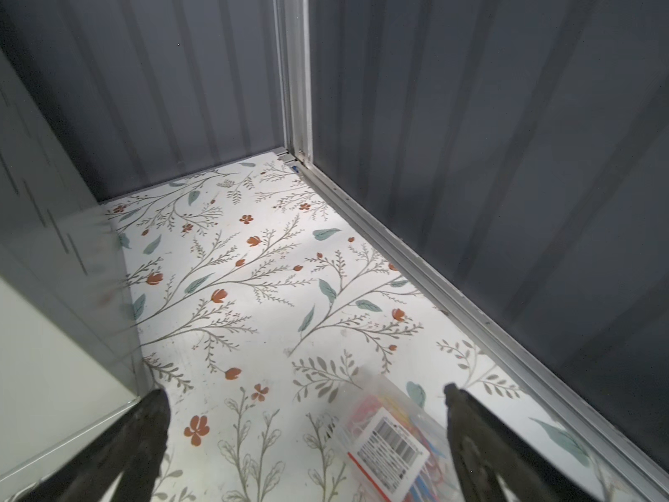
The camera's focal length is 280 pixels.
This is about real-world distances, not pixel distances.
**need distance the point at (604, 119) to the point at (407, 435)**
Roughly 20.9 cm

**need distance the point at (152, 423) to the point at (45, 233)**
Roughly 13.4 cm

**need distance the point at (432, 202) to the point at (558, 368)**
Roughly 17.3 cm

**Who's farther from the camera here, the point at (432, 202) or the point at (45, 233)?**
The point at (432, 202)

